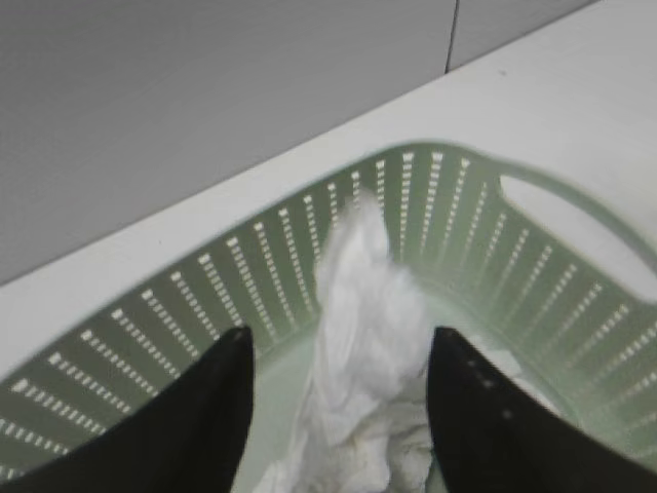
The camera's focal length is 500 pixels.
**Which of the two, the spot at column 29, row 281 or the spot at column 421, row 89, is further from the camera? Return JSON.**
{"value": "spot at column 421, row 89"}

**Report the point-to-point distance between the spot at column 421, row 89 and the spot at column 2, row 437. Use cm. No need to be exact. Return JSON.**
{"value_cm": 31}

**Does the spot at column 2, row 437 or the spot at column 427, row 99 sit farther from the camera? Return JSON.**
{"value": "spot at column 427, row 99"}

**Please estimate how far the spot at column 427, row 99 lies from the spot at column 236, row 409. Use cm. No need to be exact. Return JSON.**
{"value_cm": 29}

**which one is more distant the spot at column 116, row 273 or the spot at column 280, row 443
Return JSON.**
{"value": "spot at column 116, row 273"}

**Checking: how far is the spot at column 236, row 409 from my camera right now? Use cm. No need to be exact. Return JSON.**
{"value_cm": 10}

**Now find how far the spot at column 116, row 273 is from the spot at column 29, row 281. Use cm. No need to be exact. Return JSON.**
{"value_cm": 4}

